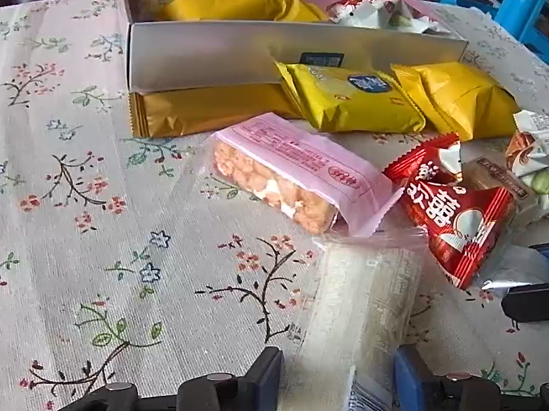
Question: Tell me which way the red packet at pixel <460, 219> should move sideways to be centred in the frame.
Answer: left

Question: Toward which side of the frame must the red packet at pixel <460, 219> be moved to get to the pink-lined box at pixel <171, 54>? Say left or right.
Answer: left

Question: The pink-lined box at pixel <171, 54> stays put; if you carried the pink packet at pixel <302, 174> there, would you move it right or left across the image?
Answer: left

Question: For grasp planning: is the width of the pink packet at pixel <302, 174> more than 7.1 cm?
Answer: no

